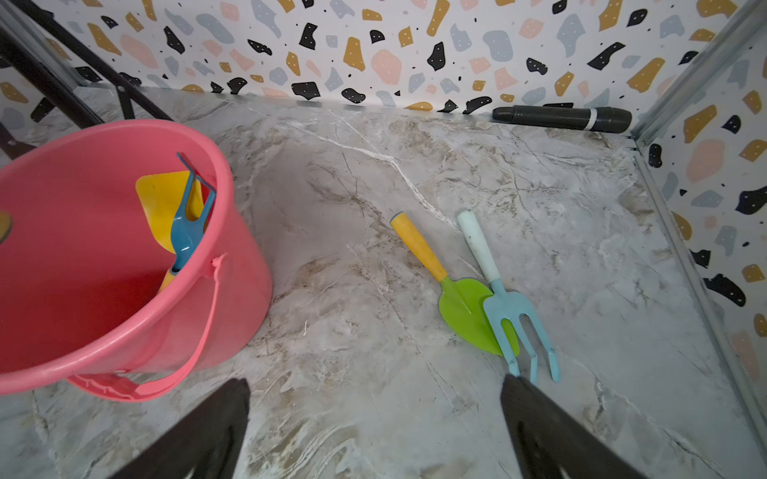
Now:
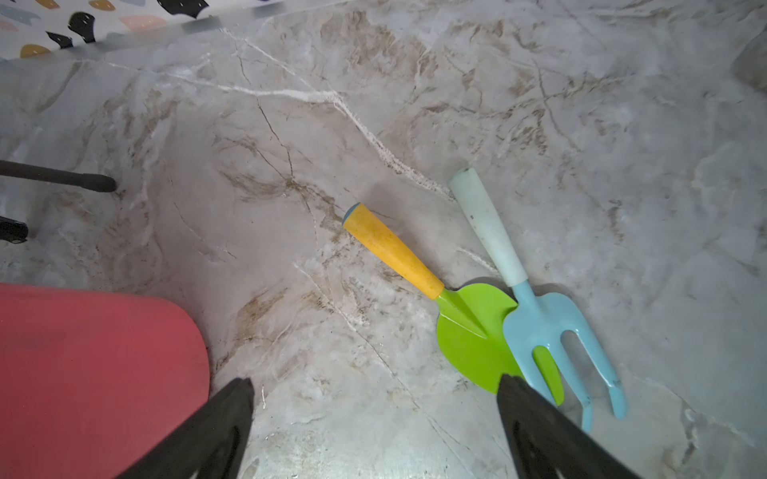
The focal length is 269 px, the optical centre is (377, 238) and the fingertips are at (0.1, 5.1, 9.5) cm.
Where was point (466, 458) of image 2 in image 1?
[450, 394]
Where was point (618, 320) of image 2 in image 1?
[555, 319]
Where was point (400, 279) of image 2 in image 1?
[418, 268]
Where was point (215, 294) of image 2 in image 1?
[286, 252]
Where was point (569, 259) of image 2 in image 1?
[527, 277]
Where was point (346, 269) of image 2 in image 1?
[383, 255]
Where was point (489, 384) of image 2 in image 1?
[473, 344]
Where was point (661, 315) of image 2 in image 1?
[582, 321]
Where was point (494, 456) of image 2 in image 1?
[470, 395]
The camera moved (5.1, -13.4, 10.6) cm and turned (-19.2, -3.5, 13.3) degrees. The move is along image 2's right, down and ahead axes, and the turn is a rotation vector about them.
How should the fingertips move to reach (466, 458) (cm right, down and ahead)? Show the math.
In image 1: (450, 394)
Lens distortion: small
Corrected for the turn = (450, 394) rotated by (19.2, 3.5, -13.3) degrees = (480, 273)
Disparity in y = 273 - 458 = -185 px
Pixels from centre = 273 - 238 = 35 px
Depth = (focal length × move down - pixels from centre × move ahead) / disparity = (269 × (-13.4) - 35 × 10.6) / (-185) = (-3604.6 - 371) / (-185) = -3975.6 / (-185) = 21.5 cm
Right of the camera ≈ 7.2 cm
Down from the camera ≈ 16.5 cm
From the fingertips = (right, down, depth) - fingertips = (7.2, 16.5, 21.5) - (0.1, 5.1, 9.5) = (7.1, 11.4, 12.0) cm
Would the fingertips close on that exact spot? no
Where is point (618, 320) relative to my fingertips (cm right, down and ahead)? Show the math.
In image 1: (555, 319)
Lens distortion: small
Corrected for the turn = (555, 319) rotated by (19.2, 3.5, -13.3) degrees = (580, 183)
Disparity in y = 183 - 320 = -137 px
Pixels from centre = 183 - 238 = -55 px
Depth = (focal length × move down - pixels from centre × move ahead) / disparity = (269 × (-13.4) - (-55) × 10.6) / (-137) = (-3604.6 - (-583)) / (-137) = -3021.6 / (-137) = 22.1 cm
Right of the camera ≈ 19.8 cm
Down from the camera ≈ 6.3 cm
From the fingertips = (right, down, depth) - fingertips = (19.8, 6.3, 22.1) - (0.1, 5.1, 9.5) = (19.7, 1.2, 12.6) cm
Would the fingertips close on that exact spot? no
